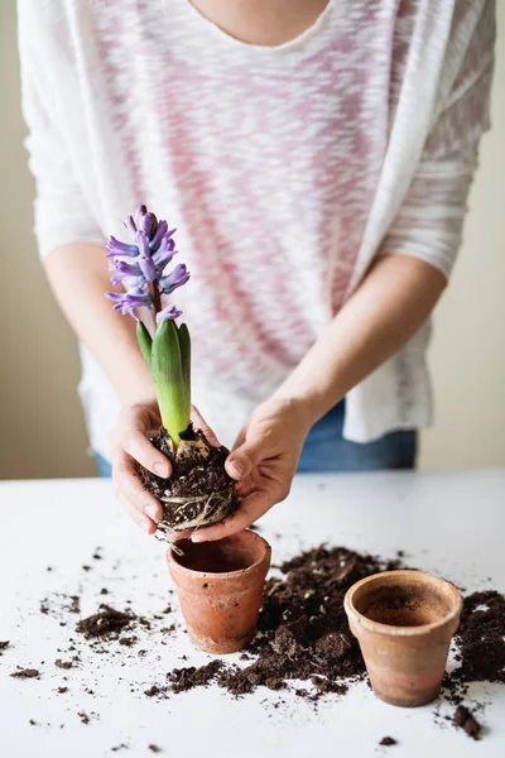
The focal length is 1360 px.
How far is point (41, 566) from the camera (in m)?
1.340
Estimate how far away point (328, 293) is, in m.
1.437
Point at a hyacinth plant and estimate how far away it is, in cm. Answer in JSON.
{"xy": [169, 377], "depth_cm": 115.2}
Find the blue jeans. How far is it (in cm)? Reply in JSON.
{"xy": [340, 449], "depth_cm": 154.1}
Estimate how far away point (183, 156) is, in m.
1.388
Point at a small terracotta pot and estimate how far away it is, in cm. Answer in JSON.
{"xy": [404, 632], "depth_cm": 107.8}
